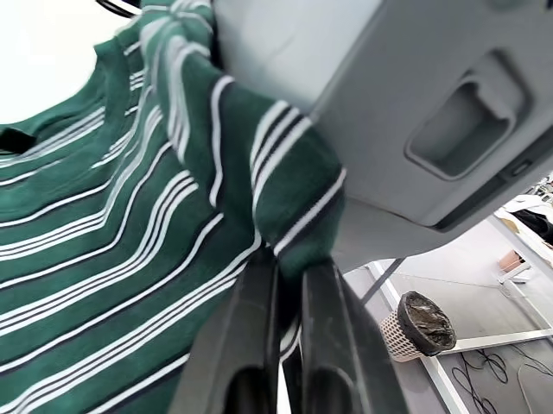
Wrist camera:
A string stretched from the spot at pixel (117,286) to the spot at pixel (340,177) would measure 10.0 centimetres.
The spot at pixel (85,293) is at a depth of 10.8 centimetres.
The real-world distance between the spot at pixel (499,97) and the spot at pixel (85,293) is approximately 17.3 centimetres.
